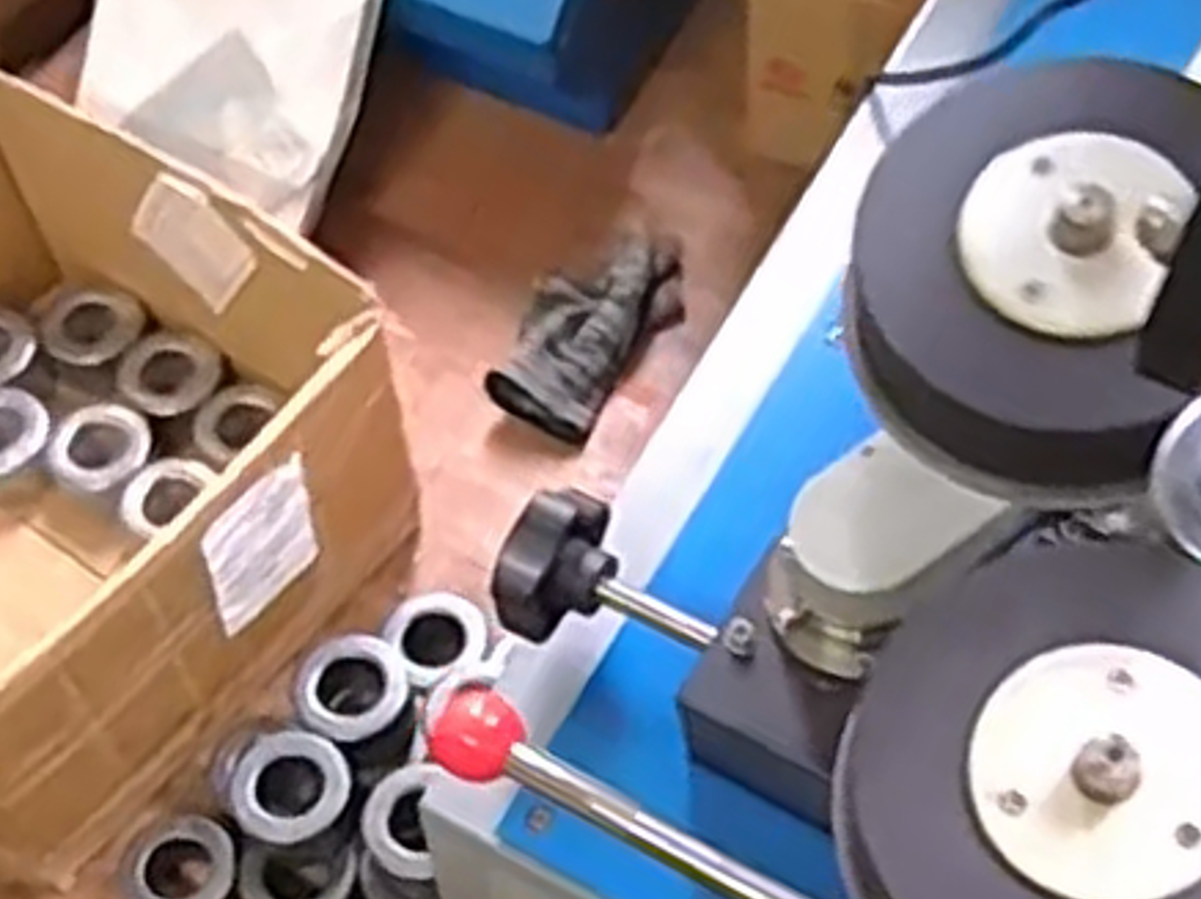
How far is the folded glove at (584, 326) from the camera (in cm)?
102.5
